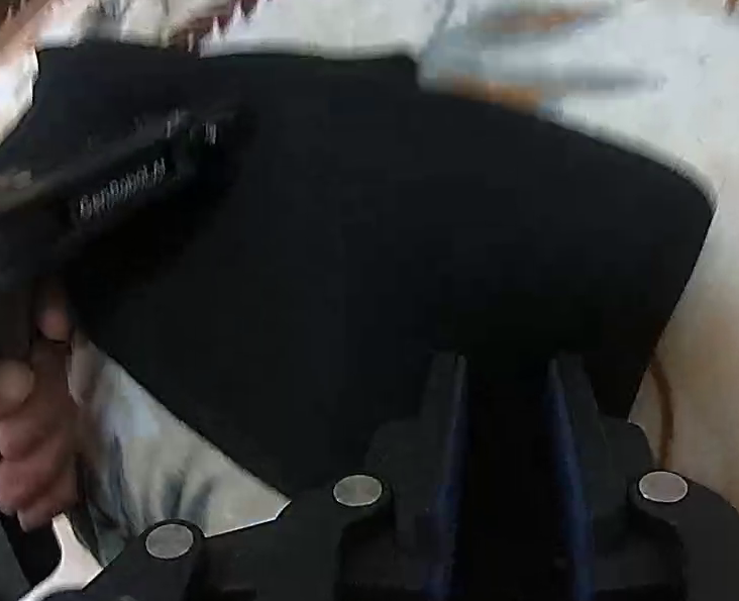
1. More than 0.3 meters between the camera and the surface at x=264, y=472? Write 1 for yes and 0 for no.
0
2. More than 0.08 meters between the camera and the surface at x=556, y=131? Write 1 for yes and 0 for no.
1
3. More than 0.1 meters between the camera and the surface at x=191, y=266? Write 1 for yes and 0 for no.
1
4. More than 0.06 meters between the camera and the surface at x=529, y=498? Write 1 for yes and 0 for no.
1
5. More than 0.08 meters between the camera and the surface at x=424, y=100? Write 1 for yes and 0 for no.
1
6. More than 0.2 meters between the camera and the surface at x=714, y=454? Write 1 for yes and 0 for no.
0
